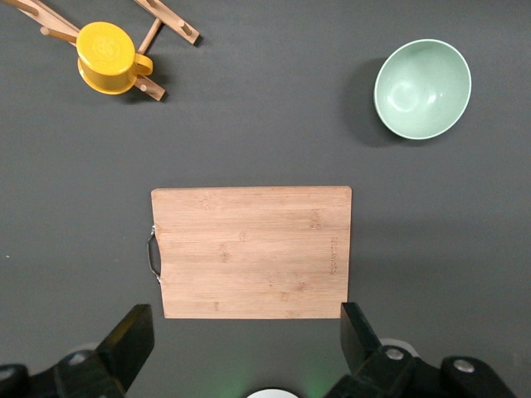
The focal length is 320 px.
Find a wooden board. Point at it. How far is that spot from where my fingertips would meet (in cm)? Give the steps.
Where the fingertips would meet: pixel (247, 324), depth: about 16.4 cm
Wooden board: pixel (250, 253), depth: about 55.6 cm
Ahead = object depth - fingertip depth = 55.6 - 16.4 = 39.2 cm
Right of the fingertips: about -2.0 cm
Down from the fingertips: about 2.5 cm
Distance = sqrt(ahead^2 + right^2 + down^2) = sqrt(39.2^2 + (-2.0)^2 + 2.5^2) = 39.3 cm
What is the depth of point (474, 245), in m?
0.56
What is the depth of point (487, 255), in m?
0.56
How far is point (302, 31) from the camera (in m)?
0.49
